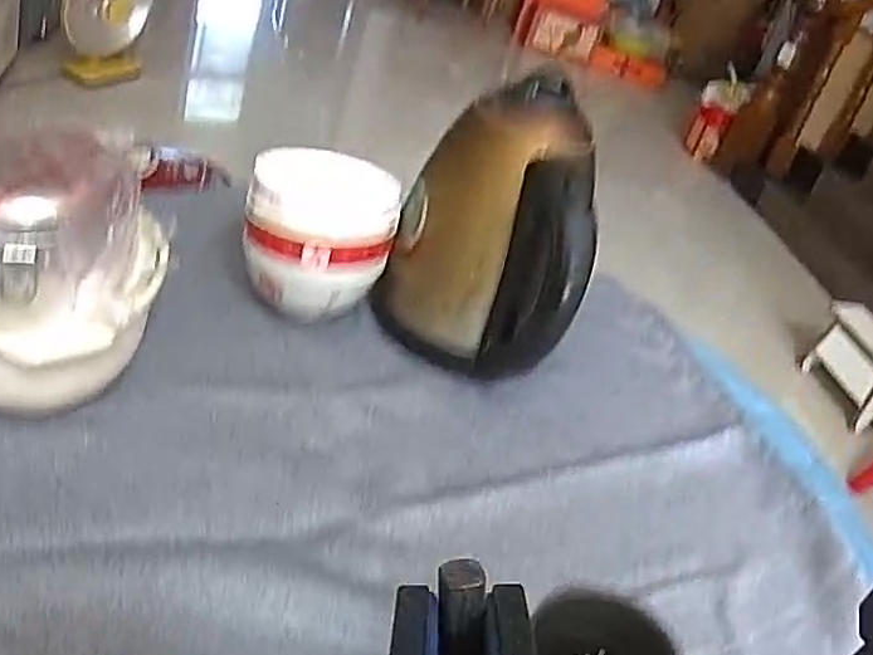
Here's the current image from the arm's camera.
- Tell me the distance from the viewpoint to the kettle seen at [481, 288]. Answer in mm. Answer in JSON.
- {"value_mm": 566}
- I'm curious how long the kettle seen at [481, 288] is. Answer in mm. Answer in JSON.
- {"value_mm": 241}
